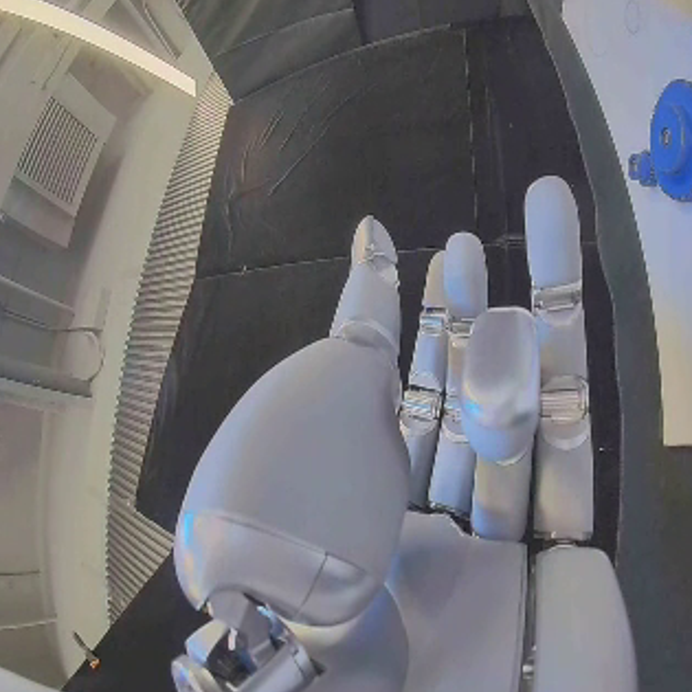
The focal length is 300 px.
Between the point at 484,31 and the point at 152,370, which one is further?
the point at 152,370

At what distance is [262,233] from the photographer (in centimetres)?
100.1

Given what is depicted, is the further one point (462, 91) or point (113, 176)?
point (113, 176)

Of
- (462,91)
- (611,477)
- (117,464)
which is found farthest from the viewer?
(117,464)

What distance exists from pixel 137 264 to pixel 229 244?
810mm

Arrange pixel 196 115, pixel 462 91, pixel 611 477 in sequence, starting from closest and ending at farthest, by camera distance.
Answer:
pixel 611 477 < pixel 462 91 < pixel 196 115

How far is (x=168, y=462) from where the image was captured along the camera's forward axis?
0.953 m

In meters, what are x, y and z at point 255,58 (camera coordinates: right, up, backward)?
(-0.431, 1.043, -1.093)

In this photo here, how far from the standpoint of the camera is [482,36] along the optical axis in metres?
0.760

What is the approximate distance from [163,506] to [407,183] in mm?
1180

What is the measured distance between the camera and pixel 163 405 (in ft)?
3.401

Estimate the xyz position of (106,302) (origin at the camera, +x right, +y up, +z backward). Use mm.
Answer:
(-1467, 202, -1503)

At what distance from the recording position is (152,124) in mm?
1801

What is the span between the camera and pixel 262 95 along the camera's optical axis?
122.6 cm

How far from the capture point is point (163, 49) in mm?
1792

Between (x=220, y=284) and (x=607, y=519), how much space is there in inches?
48.68

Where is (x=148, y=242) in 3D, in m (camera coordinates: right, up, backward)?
(-1.129, 0.457, -1.462)

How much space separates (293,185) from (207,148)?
0.773m

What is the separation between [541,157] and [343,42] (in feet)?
2.936

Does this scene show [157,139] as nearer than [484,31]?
No

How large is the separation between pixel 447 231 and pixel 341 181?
1.243 feet

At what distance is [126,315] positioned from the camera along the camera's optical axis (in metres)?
1.377

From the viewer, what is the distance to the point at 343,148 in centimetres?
91.5
